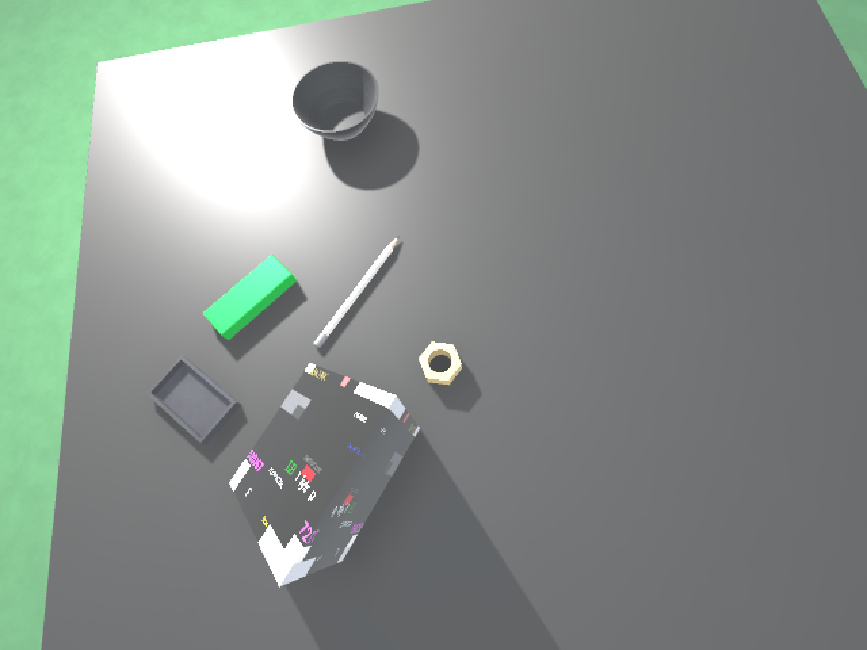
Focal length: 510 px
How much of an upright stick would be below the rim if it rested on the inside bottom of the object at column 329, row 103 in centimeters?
3.6
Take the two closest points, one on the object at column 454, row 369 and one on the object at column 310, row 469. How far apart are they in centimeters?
3.8
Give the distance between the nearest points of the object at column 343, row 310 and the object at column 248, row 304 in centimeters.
5.4
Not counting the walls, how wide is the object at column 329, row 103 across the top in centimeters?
8.6
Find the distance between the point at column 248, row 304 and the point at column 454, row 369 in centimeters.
19.9
